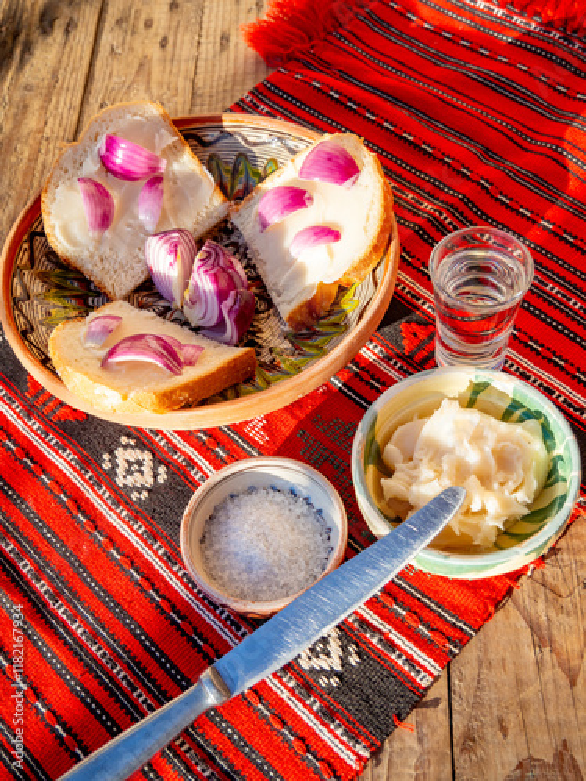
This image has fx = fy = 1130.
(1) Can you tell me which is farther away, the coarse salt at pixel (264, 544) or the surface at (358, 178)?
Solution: surface at (358, 178)
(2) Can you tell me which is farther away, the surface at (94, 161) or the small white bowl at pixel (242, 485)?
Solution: surface at (94, 161)
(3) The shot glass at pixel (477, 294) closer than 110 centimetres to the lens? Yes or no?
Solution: yes
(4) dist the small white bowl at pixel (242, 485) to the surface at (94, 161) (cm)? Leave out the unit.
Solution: 20.9
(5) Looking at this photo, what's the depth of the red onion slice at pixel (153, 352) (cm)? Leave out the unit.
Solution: 55.1
